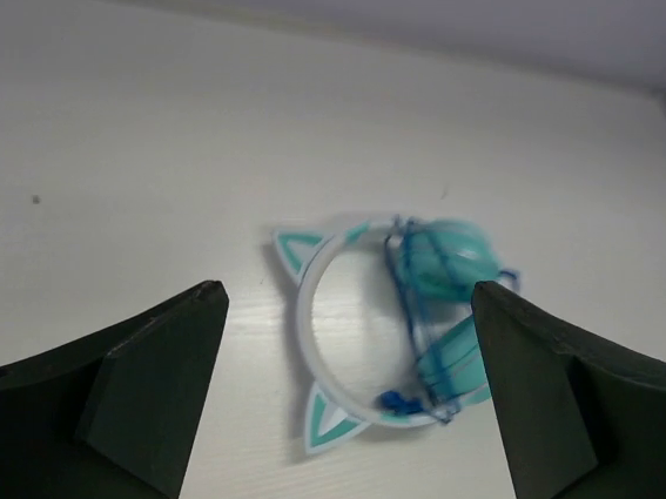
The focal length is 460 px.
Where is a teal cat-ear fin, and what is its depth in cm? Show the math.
Location: (297, 244)
Opposite edges: (273, 235), (310, 258)
Apparent size = sqrt((310 - 273)^2 + (258 - 235)^2) = 44 px
True size ≈ 3.9 cm
Depth = focal length * true size / apparent size = 460 * 3.9 / 44 = 40.8 cm
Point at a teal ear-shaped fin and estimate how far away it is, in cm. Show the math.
Location: (329, 425)
Opposite edges: (306, 450), (339, 407)
Apparent size = sqrt((339 - 306)^2 + (450 - 407)^2) = 54 px
True size ≈ 4.0 cm
Depth = focal length * true size / apparent size = 460 * 4.0 / 54 = 34.1 cm
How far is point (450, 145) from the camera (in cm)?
54.3
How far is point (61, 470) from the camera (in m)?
0.071
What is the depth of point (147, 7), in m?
0.463
